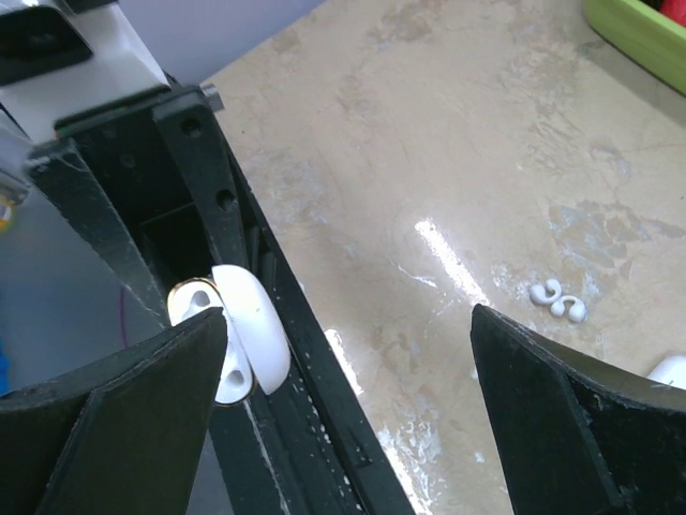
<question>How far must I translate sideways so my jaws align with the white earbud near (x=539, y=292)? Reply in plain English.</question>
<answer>Roughly 17.2 centimetres right.</answer>
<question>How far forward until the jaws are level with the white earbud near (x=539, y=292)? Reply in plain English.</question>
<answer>That'd be 14.2 centimetres.</answer>
